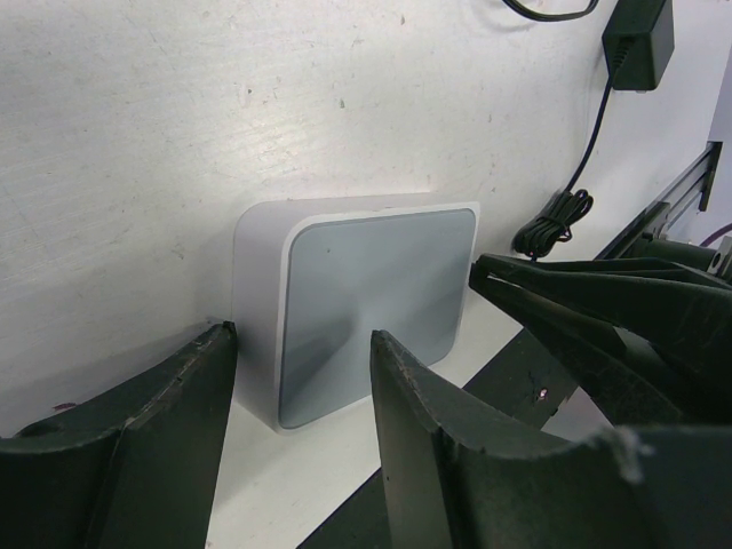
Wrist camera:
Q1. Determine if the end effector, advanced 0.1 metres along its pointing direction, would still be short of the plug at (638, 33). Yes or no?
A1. yes

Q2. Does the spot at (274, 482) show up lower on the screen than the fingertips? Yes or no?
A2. yes

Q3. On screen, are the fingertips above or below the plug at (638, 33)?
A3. below

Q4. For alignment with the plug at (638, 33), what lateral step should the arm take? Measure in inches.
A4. right 7.2 inches

